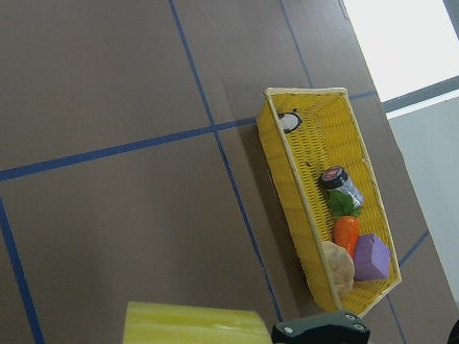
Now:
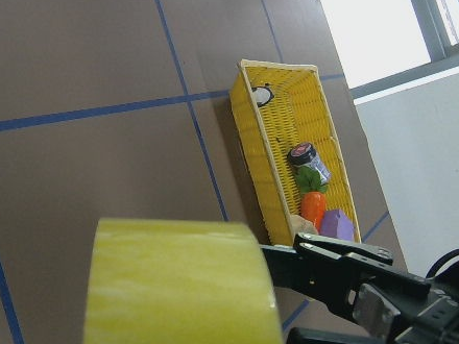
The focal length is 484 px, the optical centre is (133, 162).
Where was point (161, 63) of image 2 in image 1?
[186, 95]
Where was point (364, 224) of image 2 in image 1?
[401, 247]
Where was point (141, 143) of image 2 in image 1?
[168, 176]
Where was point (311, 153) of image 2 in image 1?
[342, 177]
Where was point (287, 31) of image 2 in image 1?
[315, 52]
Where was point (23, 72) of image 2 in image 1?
[52, 115]
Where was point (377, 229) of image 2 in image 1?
[416, 251]
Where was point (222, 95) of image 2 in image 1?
[249, 123]
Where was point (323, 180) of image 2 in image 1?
[356, 204]
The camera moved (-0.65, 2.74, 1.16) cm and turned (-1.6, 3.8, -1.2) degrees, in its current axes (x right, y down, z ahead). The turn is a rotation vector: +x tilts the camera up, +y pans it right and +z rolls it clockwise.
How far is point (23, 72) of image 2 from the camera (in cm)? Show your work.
Same point in image 1: (52, 115)
Lens distortion: small
With the camera's turn undone = (52, 115) rotated by (1.6, -3.8, 1.2) degrees = (19, 99)
Shift in y = 99 - 72 = 27 px
Pixels from centre = 99 - 162 = -63 px
Depth = (focal length * move down - pixels from centre * move ahead) / shift = (484 * 2.74 - (-63) * 1.16) / 27 = (1326.16 - (-73.08)) / 27 = 1399.24 / 27 = 51.8 cm
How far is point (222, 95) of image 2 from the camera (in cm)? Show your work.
Same point in image 1: (249, 123)
Lens distortion: small
With the camera's turn undone = (249, 123) rotated by (1.6, -3.8, 1.2) degrees = (217, 112)
Shift in y = 112 - 95 = 17 px
Pixels from centre = 112 - 162 = -50 px
Depth = (focal length * move down - pixels from centre * move ahead) / shift = (484 * 2.74 - (-50) * 1.16) / 17 = (1326.16 - (-58)) / 17 = 1384.16 / 17 = 81.4 cm
